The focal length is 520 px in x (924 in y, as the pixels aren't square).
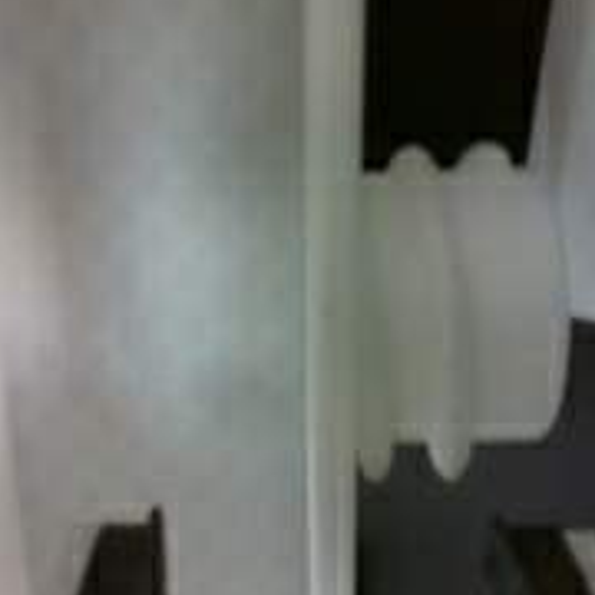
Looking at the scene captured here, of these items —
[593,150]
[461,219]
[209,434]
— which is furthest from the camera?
[209,434]

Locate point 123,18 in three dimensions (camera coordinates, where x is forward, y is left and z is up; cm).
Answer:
(8.8, 2.9, 2.7)

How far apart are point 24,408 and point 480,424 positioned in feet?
0.280

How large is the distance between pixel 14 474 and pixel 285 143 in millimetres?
67

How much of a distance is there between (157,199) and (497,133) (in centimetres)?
6.2

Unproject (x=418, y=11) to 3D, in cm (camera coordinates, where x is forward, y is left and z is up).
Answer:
(9.1, -2.1, 2.8)

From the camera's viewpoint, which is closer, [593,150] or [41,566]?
[593,150]

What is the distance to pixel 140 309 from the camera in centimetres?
9.9

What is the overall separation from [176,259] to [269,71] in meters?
0.026

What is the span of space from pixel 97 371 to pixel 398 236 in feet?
0.215

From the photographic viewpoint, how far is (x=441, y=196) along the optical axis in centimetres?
6.3

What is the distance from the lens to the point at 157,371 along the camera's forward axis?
4.02 inches

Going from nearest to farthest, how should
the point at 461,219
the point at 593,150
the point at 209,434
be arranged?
the point at 461,219 < the point at 593,150 < the point at 209,434

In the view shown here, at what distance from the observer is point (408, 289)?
0.061 metres

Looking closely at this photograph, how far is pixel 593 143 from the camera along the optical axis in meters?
0.084

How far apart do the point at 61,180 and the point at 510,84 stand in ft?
0.266

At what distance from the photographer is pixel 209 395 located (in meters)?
0.103

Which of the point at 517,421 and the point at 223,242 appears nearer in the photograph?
the point at 517,421

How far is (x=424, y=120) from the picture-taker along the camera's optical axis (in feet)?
0.312

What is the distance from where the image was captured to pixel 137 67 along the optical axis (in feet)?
0.294

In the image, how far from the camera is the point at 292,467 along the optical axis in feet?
0.353

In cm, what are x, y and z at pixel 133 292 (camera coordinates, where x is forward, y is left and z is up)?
(9.8, 3.1, 0.1)

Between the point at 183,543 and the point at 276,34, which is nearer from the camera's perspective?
the point at 276,34
